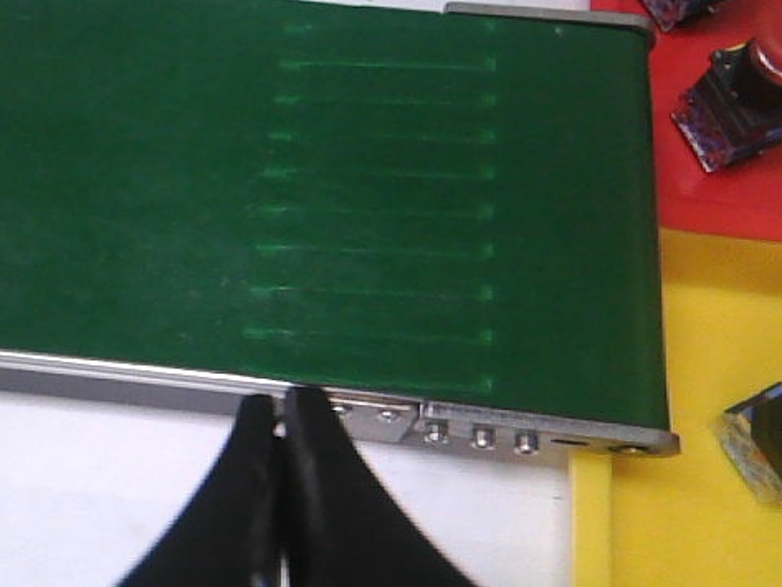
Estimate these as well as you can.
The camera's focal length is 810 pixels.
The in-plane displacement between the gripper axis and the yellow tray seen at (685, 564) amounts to 14 cm right and 15 cm down.
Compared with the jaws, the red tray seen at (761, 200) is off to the right.
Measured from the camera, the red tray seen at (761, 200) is 35 cm away.
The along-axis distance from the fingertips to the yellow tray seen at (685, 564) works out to 14 cm.
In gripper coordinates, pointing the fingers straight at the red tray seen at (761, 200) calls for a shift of 20 cm right and 4 cm down.
